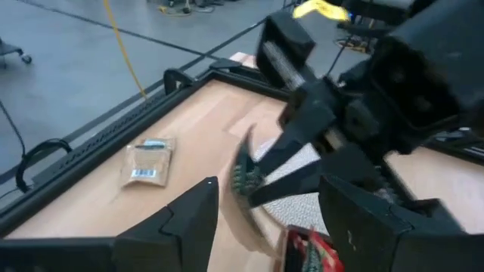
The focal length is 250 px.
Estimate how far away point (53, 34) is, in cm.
274.2
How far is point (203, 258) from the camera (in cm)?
8.1
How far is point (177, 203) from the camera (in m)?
0.08
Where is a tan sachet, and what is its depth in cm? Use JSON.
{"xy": [149, 161], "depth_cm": 36.5}
